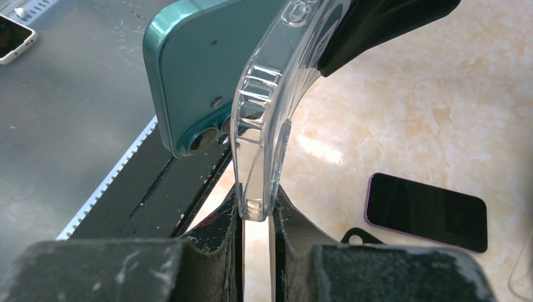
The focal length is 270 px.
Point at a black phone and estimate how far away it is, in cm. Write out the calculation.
Pixel: (437, 214)
Endpoints: (368, 197), (487, 227)
Size in the image = √((487 - 368)² + (227 - 197)²) = 123 px
Actual size ≈ 14.6 cm
Distance = focal length × actual size / size in the image = 270 × 14.6 / 123 = 32.0 cm
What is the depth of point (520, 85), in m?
0.422
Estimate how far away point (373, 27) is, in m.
0.137
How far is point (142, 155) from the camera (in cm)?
38.8
